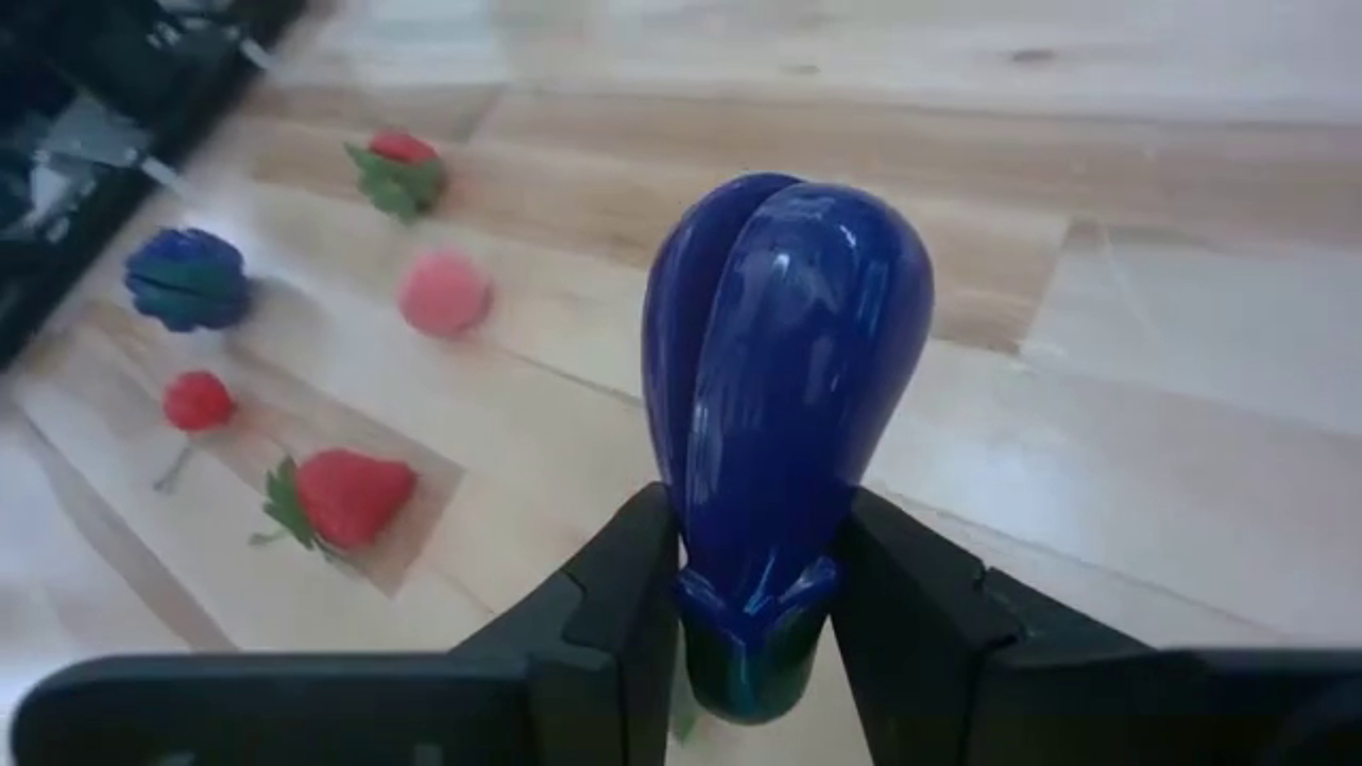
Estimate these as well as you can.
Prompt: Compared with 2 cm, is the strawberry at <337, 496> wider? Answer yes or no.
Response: yes

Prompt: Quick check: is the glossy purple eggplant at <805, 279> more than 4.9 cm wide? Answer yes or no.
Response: no

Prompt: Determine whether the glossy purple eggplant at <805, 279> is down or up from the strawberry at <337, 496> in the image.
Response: up

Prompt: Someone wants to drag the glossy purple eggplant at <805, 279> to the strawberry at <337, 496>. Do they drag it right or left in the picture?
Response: left

